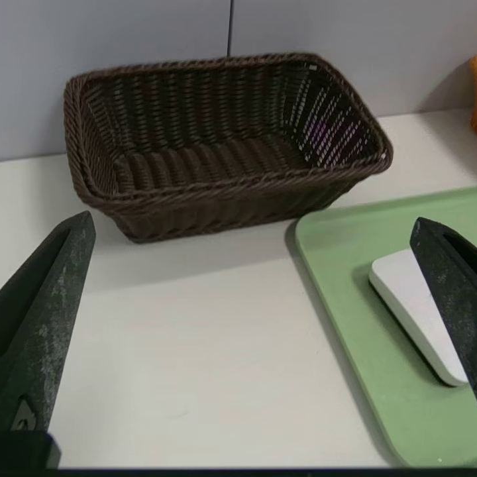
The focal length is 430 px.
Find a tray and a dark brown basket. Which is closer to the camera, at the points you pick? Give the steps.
Tray: at (426, 411), depth ≈ 34.6 cm
Dark brown basket: at (217, 144), depth ≈ 53.3 cm
Depths: 34.6 < 53.3
Answer: tray
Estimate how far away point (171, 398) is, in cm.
34.7
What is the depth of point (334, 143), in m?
0.474
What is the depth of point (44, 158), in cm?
52.8
